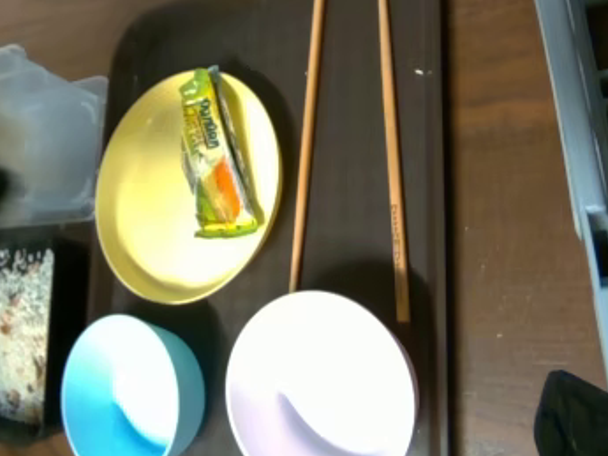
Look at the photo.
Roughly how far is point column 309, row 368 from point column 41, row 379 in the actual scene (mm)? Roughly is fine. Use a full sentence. The distance from point column 309, row 368 to point column 41, row 379 is 280 mm.
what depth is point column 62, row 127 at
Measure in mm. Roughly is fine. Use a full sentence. Along the camera's viewing axis, point column 62, row 127 is 486 mm out.
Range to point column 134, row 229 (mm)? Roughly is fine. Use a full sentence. The range from the camera to point column 134, row 229 is 474 mm.
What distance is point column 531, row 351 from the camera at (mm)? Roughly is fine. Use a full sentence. From the lens, point column 531, row 351 is about 325 mm away.
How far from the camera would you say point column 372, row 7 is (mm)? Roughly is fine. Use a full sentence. Point column 372, row 7 lies at roughly 397 mm from the camera.
